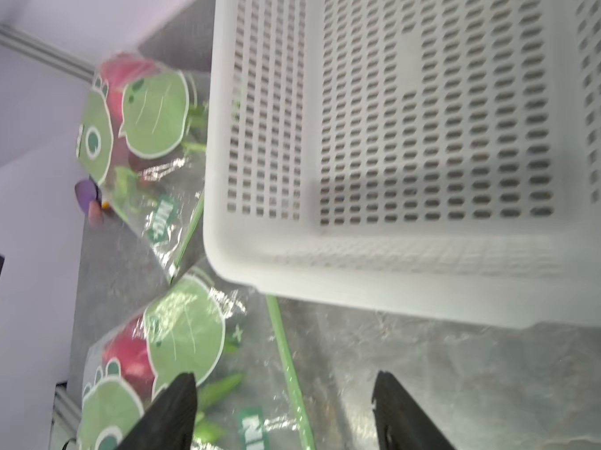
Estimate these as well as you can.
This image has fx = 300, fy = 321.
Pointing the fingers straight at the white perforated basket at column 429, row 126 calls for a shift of 4.5 inches to the right and 1.8 inches up.
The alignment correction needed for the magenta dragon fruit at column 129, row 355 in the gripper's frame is 7.0 inches to the left and 7.7 inches down.
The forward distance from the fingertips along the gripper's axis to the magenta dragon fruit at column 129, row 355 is 7.1 inches.
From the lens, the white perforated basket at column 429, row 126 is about 9.3 inches away.
